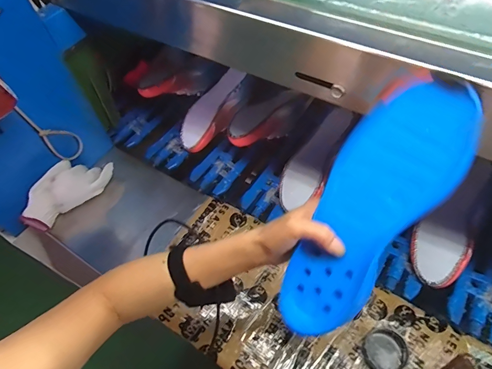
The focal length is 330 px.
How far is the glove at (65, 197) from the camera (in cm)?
67.2
